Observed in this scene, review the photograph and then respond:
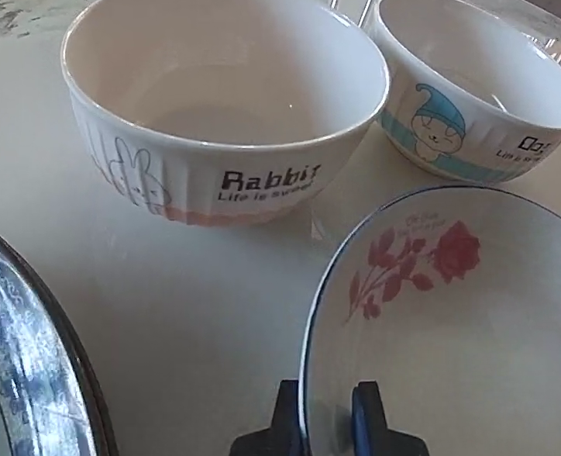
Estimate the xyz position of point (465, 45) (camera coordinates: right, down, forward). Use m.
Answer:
(0.104, -0.108, 0.247)

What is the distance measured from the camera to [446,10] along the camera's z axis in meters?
0.239

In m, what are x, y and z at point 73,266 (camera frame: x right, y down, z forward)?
(-0.076, 0.013, 0.161)

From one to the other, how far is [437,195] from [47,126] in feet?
0.568

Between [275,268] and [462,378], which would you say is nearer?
[462,378]

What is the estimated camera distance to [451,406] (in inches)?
5.86

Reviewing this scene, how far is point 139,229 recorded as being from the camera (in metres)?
0.176

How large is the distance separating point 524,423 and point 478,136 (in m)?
0.116

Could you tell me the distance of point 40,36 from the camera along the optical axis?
246 mm

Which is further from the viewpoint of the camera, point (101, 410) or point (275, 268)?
point (275, 268)

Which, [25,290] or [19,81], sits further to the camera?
[19,81]

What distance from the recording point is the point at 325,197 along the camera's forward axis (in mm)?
205

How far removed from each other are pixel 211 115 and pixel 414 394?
144mm

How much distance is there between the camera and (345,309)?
140 mm

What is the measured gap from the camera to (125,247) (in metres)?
0.170

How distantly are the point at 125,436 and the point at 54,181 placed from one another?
10.9 cm

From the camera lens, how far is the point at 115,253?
0.549ft
